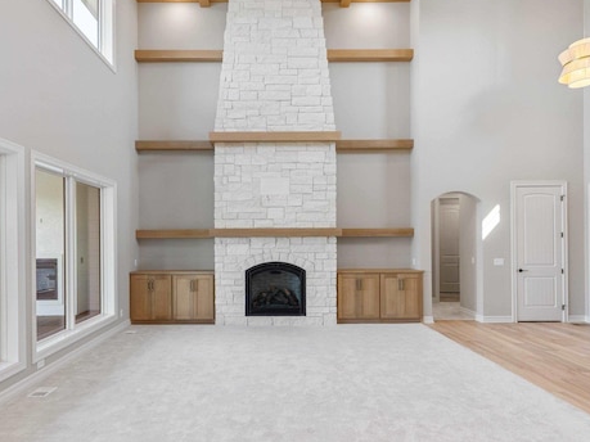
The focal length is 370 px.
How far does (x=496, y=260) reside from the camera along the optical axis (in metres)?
6.92

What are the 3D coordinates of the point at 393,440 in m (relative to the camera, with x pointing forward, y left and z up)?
(2.65, -0.69, -1.55)

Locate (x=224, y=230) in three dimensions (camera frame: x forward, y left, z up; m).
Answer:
(6.35, 1.23, -0.17)

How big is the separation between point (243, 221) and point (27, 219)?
3433 mm

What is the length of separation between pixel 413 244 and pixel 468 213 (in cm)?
131

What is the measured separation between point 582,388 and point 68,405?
4748 mm

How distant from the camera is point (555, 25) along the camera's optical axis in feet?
23.7

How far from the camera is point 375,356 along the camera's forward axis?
4.64 meters

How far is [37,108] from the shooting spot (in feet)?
12.1

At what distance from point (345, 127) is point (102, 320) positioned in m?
5.36

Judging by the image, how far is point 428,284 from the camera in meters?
6.81

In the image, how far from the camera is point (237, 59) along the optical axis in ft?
22.1

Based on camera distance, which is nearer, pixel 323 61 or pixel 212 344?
pixel 212 344

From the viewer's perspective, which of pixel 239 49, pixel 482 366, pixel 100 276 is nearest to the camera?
pixel 482 366

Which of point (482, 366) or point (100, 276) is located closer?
point (482, 366)

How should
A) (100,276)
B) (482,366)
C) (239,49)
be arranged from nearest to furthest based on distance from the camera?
(482,366) → (100,276) → (239,49)

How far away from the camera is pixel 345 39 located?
24.1ft

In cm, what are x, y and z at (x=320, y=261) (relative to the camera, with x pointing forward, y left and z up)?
(657, -43, -72)

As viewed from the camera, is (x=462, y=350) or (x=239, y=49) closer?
(x=462, y=350)

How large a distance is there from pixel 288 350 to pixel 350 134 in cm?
426

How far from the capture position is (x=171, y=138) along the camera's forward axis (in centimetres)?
701

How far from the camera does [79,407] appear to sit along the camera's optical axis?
2985mm

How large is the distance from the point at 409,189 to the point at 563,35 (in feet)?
12.3
